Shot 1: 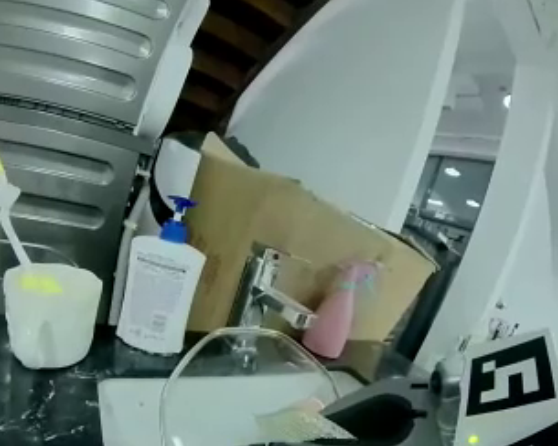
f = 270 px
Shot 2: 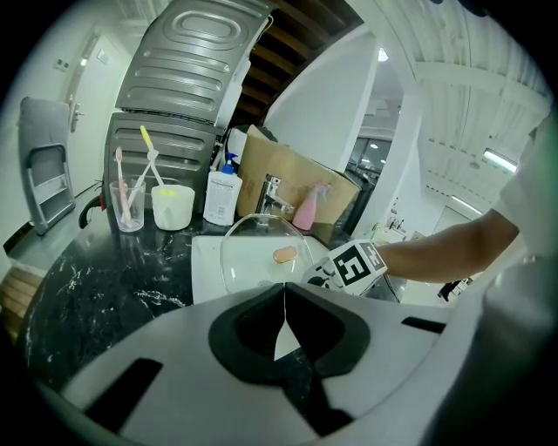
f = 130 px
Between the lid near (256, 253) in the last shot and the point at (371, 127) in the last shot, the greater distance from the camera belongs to the point at (371, 127) in the last shot.
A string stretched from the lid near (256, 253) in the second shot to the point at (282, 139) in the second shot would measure 63.6in.
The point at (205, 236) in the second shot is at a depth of 12.3in.
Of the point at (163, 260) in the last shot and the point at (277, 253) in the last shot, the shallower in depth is the point at (163, 260) in the last shot.
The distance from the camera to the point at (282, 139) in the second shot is 59.7in.
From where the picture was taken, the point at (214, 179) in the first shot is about 27.4in away.
